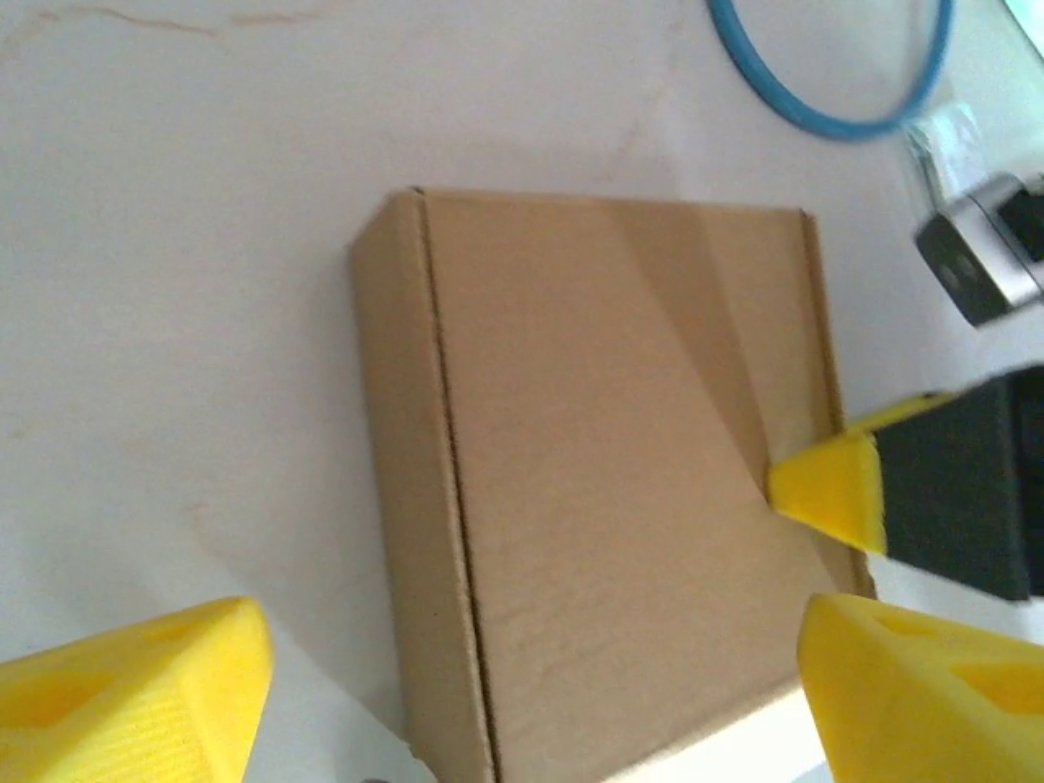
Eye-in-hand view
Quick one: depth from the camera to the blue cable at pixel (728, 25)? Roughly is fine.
11 inches.
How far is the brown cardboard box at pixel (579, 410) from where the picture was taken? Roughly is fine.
7 inches.
